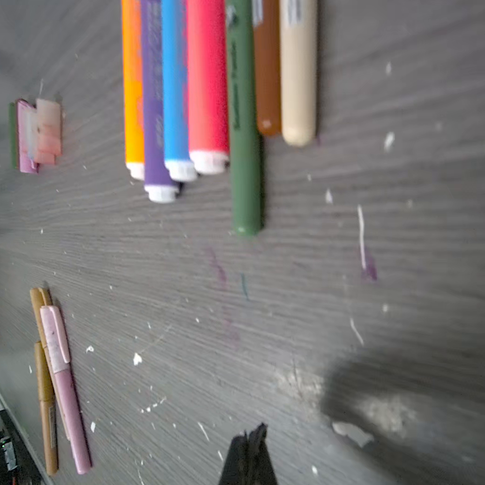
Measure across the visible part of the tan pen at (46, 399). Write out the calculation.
Physical size ≈ 13.4 cm
Opposite edges: (41, 344), (54, 474)
Size in the image = √((54 − 41)² + (474 − 344)²) = 131 px
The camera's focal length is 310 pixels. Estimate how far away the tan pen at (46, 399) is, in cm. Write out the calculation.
Depth = focal length × physical size / size in the image = 310 × 13.4 / 131 = 31.7 cm
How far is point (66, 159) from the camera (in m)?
0.24
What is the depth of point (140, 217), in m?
0.17
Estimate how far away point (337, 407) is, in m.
0.10
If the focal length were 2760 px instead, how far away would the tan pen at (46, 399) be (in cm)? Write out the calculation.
Depth = focal length × physical size / size in the image = 2760 × 13.4 / 131 = 282.3 cm
